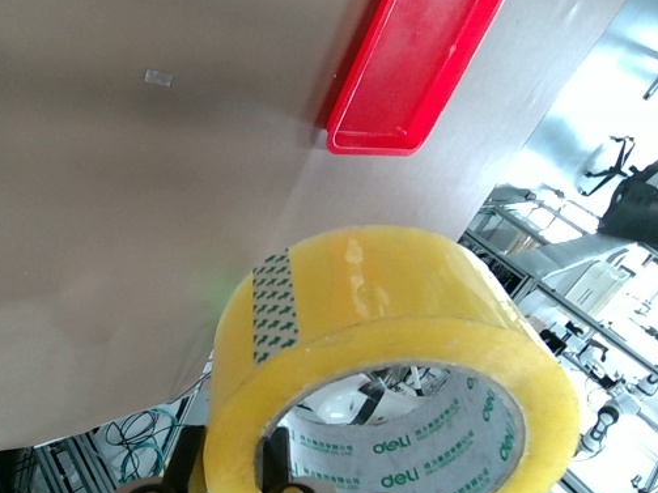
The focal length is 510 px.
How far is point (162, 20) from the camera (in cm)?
50.9
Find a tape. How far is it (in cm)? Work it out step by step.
Pixel: (360, 300)
Opposite edges: (212, 383), (569, 383)
Size in the image = 569 − 212 = 357 px
Actual size ≈ 9.6 cm
Depth = focal length × actual size / size in the image = 510 × 9.6 / 357 = 13.7 cm
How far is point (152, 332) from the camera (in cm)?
83.8
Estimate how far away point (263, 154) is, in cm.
72.7
